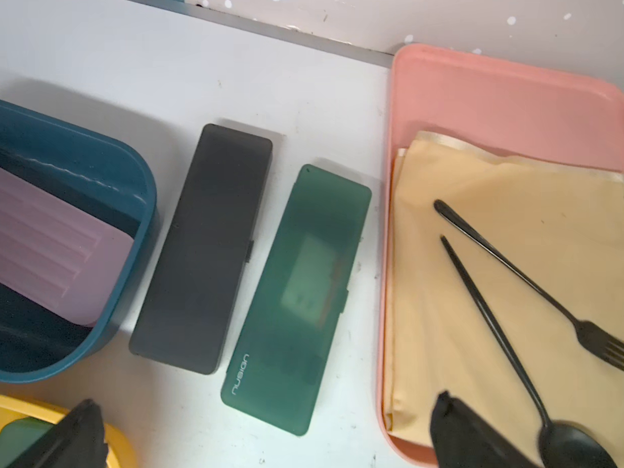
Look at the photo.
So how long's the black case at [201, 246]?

~7.6 inches

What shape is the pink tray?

It is a rectangle with rounded corners.

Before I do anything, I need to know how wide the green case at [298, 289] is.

~2.7 inches

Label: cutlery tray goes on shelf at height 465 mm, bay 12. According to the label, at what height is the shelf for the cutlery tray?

The shelf is at a height of 465 mm.

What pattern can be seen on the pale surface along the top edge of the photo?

It has a pattern of white dots.

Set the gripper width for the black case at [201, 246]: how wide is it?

~2.8 inches

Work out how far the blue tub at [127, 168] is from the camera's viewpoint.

~10.9 inches

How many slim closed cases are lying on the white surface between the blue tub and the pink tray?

There are two slim cases.

